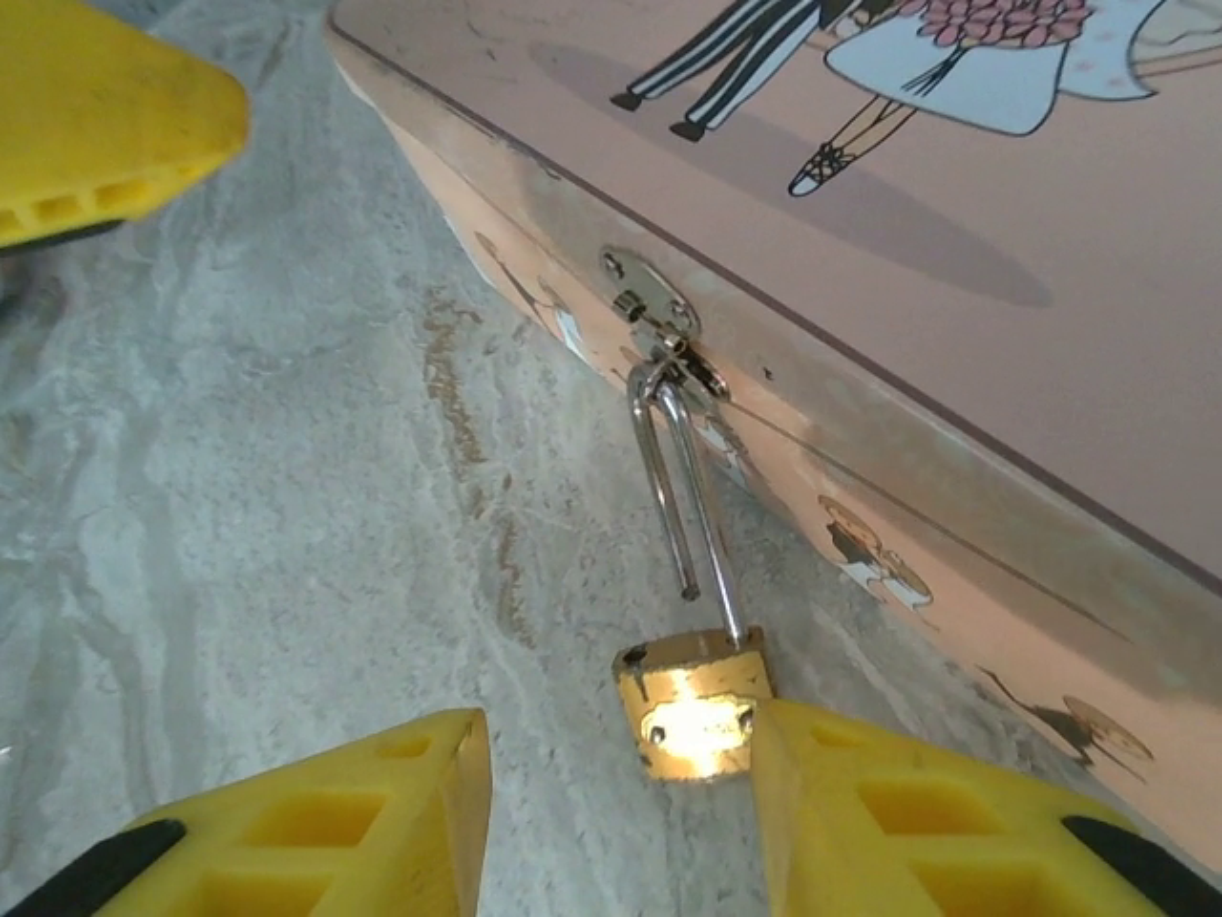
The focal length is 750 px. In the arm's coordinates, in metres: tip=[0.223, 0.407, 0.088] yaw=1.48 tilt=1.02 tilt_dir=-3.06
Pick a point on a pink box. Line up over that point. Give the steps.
Pink box: pixel (993, 287)
Where the gripper would land: (716, 804)
Gap right in the picture: about 0.053 m
Gap up in the picture: about 0.046 m
Picture right, in the arm's axes = (cos(yaw), sin(yaw)) = (cos(1.48), sin(1.48)) = (0.091, 0.996)
Picture up, in the arm's axes = (-sin(yaw), cos(yaw)) = (-0.996, 0.091)
Move = gap right * picture right + gap up * picture up = 0.053 * (0.091, 0.996) + 0.046 * (-0.996, 0.091) = (-0.041, 0.057) m
Target = tip + move = (0.223, 0.407) + (-0.041, 0.057) = (0.182, 0.464) m
Length of the move = sqrt((-0.041)^2 + 0.057^2) = 0.070 m
Lined up before the move (within 0.02 m)? 0.070 >= 0.02, so no
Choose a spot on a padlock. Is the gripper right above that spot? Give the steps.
Padlock: pixel (694, 707)
Where the gripper would land: (716, 804)
Gap right in the picture: about 0.000 m
Gap up in the picture: about 0.015 m
Picture right, in the arm's axes = (cos(yaw), sin(yaw)) = (cos(1.48), sin(1.48)) = (0.091, 0.996)
Picture up, in the arm's axes = (-sin(yaw), cos(yaw)) = (-0.996, 0.091)
Move = gap right * picture right + gap up * picture up = 0.000 * (0.091, 0.996) + 0.015 * (-0.996, 0.091) = (-0.015, 0.001) m
Target = tip + move = (0.223, 0.407) + (-0.015, 0.001) = (0.208, 0.408) m
Length of the move = sqrt((-0.015)^2 + 0.001^2) = 0.015 m
Lined up (within 0.02 m)? 0.015 < 0.02, so yes
